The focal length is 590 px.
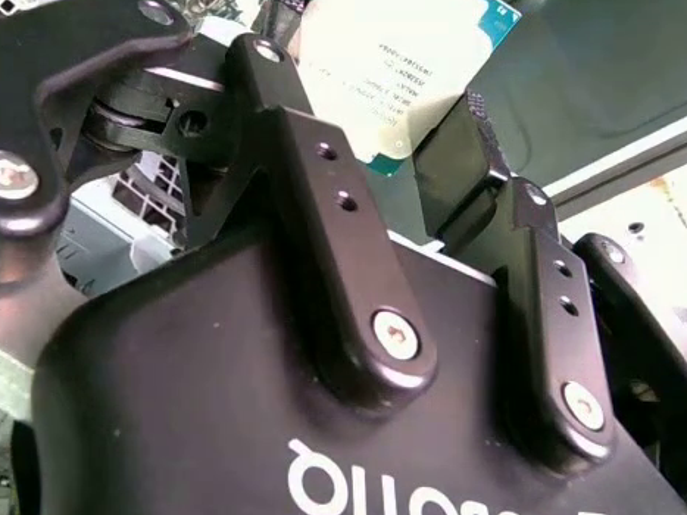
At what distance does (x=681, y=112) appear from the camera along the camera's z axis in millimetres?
209

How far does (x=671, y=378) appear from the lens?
9.5cm

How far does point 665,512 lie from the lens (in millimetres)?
75

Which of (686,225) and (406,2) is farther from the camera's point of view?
(686,225)

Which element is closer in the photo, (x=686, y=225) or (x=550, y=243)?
(x=550, y=243)

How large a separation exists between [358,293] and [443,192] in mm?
73

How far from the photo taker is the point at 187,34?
9.6 centimetres

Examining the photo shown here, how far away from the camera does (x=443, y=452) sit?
0.06 m

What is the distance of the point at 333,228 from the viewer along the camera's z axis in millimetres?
69

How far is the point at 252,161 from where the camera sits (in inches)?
3.37

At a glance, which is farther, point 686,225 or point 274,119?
point 686,225

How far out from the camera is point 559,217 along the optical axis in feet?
0.73

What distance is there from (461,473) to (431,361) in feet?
0.04

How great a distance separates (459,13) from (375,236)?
0.254 ft

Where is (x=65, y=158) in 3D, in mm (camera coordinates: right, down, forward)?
(-42, -15, 85)

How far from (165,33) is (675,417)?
0.10 metres

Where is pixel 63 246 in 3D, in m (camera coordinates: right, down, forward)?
(-0.164, -0.006, 0.333)

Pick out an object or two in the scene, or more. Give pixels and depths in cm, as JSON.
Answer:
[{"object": "small flat square cpu", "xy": [403, 55], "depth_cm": 13.0}]
